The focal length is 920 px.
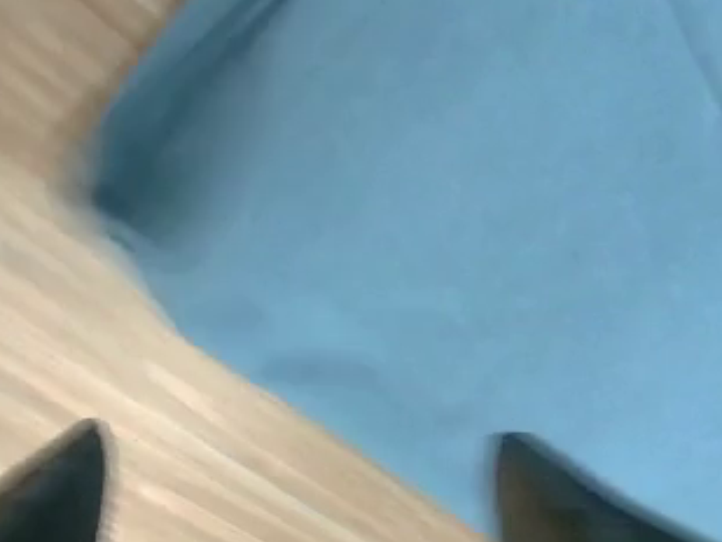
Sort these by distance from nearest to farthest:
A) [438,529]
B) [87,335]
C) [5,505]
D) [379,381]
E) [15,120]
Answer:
1. [5,505]
2. [15,120]
3. [87,335]
4. [379,381]
5. [438,529]

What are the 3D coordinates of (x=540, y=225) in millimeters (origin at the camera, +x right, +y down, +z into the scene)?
(47, -12, 246)

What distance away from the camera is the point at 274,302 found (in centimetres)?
23.1

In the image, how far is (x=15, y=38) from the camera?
0.186 meters

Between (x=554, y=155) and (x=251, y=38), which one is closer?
(x=251, y=38)

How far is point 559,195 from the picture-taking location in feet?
0.800

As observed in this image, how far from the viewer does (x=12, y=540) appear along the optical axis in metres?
0.097

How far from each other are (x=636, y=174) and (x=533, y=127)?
0.035m

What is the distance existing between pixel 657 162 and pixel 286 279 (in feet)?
0.341

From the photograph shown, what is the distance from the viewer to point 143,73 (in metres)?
0.196

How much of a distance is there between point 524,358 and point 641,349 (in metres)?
0.039

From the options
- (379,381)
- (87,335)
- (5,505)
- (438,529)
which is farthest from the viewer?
(438,529)

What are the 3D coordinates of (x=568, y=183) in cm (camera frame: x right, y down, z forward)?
(5.4, -2.3, 24.3)

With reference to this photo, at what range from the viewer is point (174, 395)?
23.4cm

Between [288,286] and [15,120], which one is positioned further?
[288,286]

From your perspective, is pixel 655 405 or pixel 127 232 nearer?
pixel 127 232

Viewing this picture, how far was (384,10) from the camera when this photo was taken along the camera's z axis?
0.207 m

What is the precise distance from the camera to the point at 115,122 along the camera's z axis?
0.652 feet

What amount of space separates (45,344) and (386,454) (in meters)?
0.103

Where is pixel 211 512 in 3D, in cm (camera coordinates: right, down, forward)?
(-4.2, 6.8, 25.4)

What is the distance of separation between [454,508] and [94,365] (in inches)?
4.82

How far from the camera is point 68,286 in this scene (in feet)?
0.697

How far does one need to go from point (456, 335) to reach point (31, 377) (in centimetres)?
11.2
